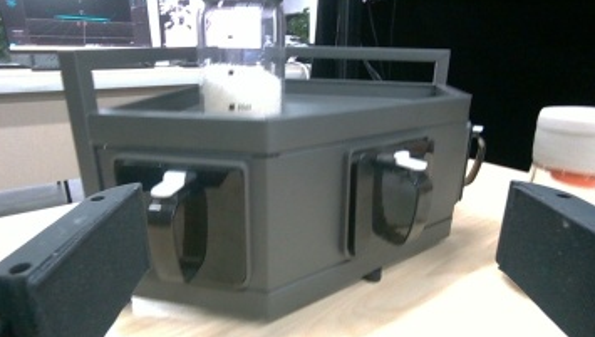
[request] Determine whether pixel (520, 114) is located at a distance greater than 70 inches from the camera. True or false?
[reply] False.
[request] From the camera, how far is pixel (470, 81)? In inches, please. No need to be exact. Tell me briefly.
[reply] Around 49 inches.
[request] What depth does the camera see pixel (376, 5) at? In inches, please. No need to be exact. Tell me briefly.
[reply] About 57 inches from the camera.
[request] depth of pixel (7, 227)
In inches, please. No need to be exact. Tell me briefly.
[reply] Around 15 inches.
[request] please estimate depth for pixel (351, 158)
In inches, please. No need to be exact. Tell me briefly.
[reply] About 9 inches from the camera.
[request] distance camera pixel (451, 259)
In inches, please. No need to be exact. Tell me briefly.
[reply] 13 inches, roughly.
